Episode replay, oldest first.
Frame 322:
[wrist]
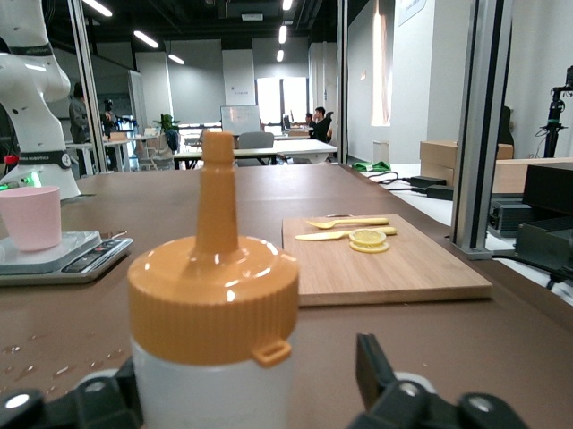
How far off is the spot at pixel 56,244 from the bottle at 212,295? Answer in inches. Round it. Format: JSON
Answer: {"answer_in": 21}
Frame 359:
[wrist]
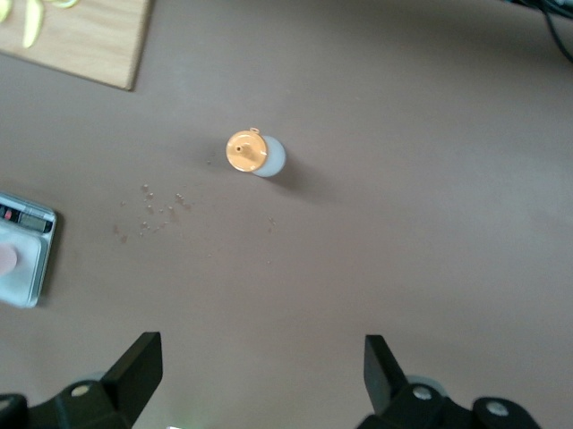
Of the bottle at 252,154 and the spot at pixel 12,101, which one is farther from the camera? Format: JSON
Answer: {"answer": "spot at pixel 12,101"}
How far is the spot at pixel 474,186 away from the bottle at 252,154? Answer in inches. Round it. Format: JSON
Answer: {"answer_in": 15}
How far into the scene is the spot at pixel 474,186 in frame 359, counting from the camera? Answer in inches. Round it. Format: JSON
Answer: {"answer_in": 23}
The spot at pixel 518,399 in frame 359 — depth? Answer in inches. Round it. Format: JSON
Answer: {"answer_in": 24}
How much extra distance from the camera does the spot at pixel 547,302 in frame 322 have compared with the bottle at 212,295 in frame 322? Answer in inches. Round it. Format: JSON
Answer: {"answer_in": 12}
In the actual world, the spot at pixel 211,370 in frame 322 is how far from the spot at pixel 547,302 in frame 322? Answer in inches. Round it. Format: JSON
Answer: {"answer_in": 17}
